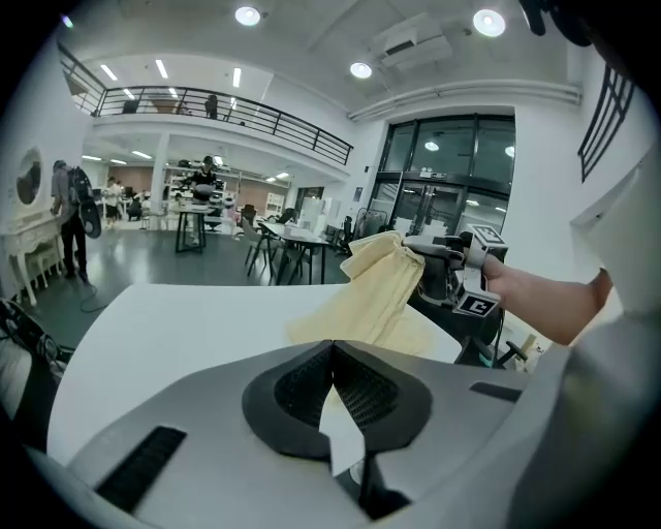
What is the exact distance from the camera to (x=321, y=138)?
13.865ft

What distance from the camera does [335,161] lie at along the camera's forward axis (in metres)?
4.531

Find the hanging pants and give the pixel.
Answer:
(379, 289)

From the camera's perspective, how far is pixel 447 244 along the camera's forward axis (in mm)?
232

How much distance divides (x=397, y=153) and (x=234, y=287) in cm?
539.2

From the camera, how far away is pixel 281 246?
236.4 cm

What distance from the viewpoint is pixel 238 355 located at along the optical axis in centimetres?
29.4

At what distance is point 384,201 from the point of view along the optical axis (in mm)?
4250

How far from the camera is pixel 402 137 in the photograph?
3.781 metres

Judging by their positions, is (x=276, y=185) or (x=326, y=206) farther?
(x=276, y=185)

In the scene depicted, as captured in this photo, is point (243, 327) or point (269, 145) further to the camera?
point (269, 145)

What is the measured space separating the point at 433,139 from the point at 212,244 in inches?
235.14

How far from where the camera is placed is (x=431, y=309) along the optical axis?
991mm

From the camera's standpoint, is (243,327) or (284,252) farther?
(284,252)

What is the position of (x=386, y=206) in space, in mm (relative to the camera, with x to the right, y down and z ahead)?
(1571, -1650, 4188)

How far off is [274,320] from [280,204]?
25.327ft

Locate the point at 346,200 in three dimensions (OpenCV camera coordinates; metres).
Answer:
(0.496, -2.124, 5.055)

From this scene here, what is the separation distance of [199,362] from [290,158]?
493.5 centimetres
